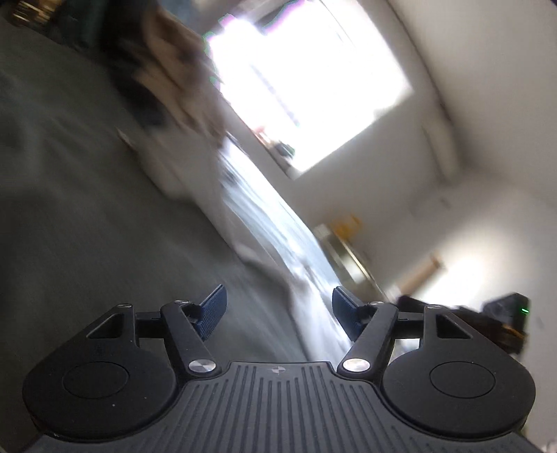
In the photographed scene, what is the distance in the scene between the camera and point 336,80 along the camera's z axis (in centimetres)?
261.5

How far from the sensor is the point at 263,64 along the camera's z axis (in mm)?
2446

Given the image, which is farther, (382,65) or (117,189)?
(382,65)

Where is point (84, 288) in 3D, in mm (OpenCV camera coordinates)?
(-122, 36, 127)

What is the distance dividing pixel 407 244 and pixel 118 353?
284.4 centimetres

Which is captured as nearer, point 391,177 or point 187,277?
point 187,277

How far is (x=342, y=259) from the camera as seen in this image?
7.738 feet

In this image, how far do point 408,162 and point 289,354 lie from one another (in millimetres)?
2828

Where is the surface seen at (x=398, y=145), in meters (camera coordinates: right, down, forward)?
(1.254, -0.908, 2.476)

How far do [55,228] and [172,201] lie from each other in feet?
0.654

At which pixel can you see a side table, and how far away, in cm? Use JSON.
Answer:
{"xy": [345, 244], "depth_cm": 244.7}

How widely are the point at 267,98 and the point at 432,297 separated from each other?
2612 millimetres

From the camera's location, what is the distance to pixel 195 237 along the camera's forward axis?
316mm

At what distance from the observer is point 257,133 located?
2.345 m

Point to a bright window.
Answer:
(306, 80)

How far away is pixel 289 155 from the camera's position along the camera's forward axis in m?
2.630

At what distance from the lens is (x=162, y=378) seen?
0.056 m

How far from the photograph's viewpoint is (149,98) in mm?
397

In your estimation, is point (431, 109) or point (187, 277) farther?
point (431, 109)
